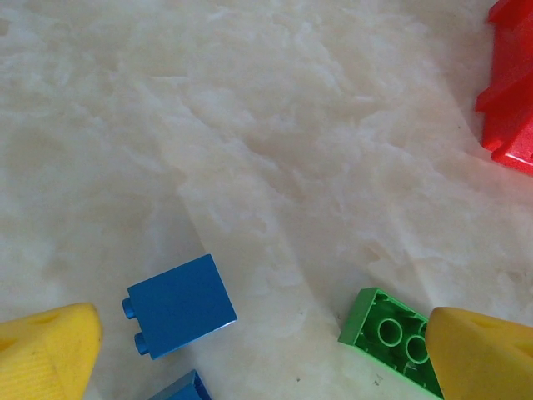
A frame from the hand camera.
> Sweeping your eyes across the image from right to left, which do you reach first, the blue brick @ (179, 304) or the upturned green brick @ (387, 334)?
the upturned green brick
> Which side of the image has the red tray @ (510, 92) in it, left or right?
right
> In a mirrored copy of this image, which would be further right, the blue brick @ (179, 304) or the upturned green brick @ (387, 334)?
the blue brick
> Turning the image 90 degrees counterclockwise, in which half would the red tray @ (510, 92) land, top or bottom?
top
